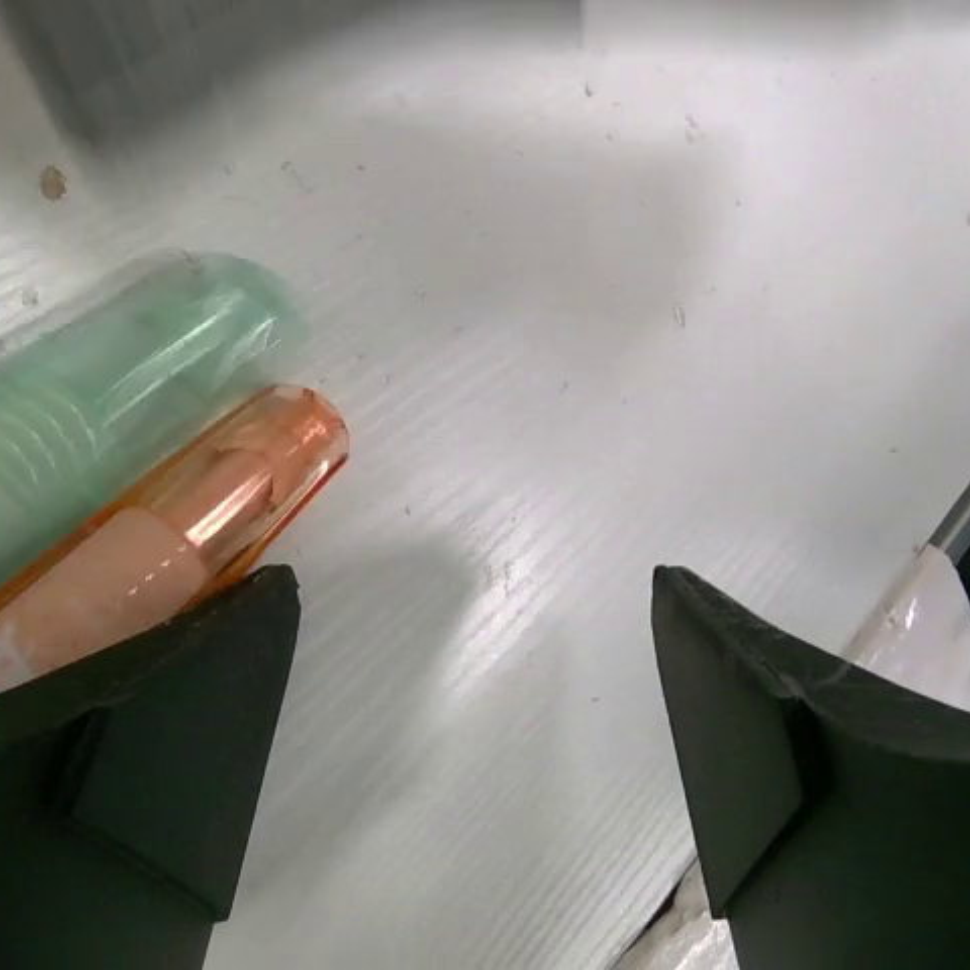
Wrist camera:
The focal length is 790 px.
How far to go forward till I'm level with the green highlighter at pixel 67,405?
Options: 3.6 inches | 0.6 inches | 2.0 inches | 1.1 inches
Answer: 0.6 inches
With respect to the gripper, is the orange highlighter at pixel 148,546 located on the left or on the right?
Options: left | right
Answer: left
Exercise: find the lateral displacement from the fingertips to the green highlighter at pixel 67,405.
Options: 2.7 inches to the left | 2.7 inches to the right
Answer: 2.7 inches to the left
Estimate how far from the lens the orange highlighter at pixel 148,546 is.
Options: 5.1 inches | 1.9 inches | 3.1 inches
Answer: 5.1 inches
